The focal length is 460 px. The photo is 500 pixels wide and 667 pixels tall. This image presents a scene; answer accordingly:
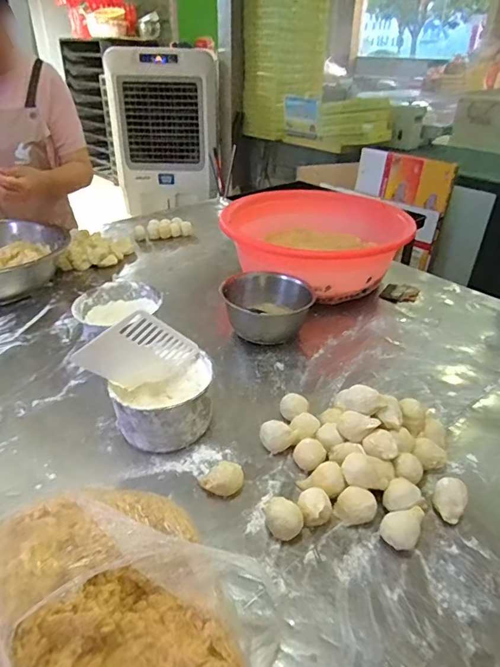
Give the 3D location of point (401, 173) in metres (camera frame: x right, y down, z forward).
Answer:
(0.796, -0.836, 2.404)

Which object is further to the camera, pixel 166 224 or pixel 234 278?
pixel 166 224

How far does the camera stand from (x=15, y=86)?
113.7 centimetres

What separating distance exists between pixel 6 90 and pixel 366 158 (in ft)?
6.429

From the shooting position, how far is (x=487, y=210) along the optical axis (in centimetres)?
230.5

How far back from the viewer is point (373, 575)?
1.629 feet

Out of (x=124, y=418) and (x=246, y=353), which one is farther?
(x=246, y=353)

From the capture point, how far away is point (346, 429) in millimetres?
617

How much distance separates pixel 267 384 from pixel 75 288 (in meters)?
0.532

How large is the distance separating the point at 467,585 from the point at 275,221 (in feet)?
3.039

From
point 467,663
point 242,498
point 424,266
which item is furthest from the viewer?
point 424,266

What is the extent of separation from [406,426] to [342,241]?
2.186 feet

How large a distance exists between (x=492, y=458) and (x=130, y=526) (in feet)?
1.601

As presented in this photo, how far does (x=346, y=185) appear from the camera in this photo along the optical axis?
2.725m

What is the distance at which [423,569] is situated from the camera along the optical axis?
1.642 feet

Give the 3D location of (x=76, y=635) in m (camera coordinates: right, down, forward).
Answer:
(-0.141, 0.245, 0.372)

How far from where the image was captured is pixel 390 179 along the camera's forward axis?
245.4 cm

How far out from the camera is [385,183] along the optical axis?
8.126ft

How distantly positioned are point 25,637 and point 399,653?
0.330 m

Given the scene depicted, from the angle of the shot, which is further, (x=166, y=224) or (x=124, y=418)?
(x=166, y=224)

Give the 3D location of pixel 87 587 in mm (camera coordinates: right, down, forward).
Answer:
(-142, 222, 402)

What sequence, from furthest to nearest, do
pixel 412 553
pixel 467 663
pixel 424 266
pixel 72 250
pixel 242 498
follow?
pixel 424 266, pixel 72 250, pixel 242 498, pixel 412 553, pixel 467 663

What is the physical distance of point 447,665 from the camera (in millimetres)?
421
